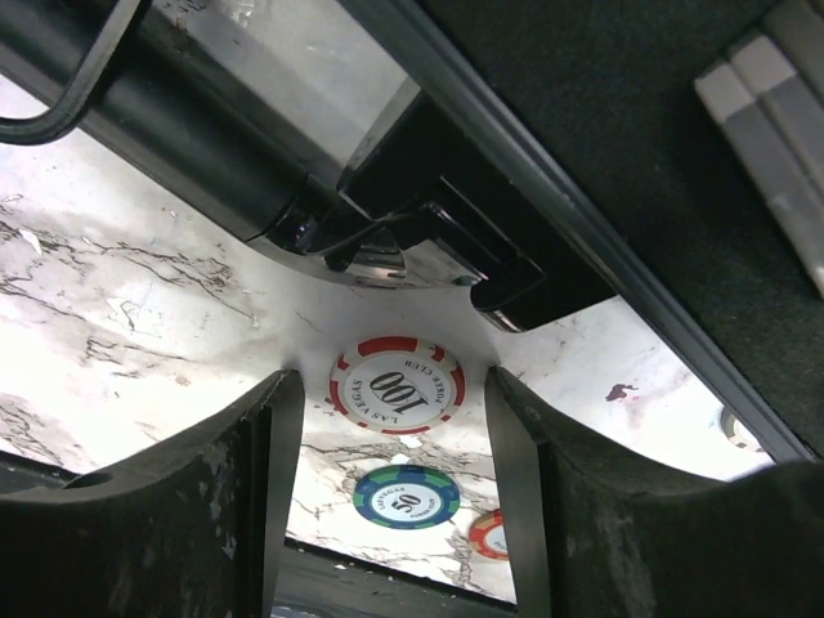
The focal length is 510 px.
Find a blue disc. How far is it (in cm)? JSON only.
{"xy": [395, 496], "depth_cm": 18.6}
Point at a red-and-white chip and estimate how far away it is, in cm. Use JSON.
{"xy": [395, 385], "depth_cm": 15.1}
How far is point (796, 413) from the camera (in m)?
0.081
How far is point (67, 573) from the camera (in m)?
0.052
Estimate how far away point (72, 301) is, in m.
0.132
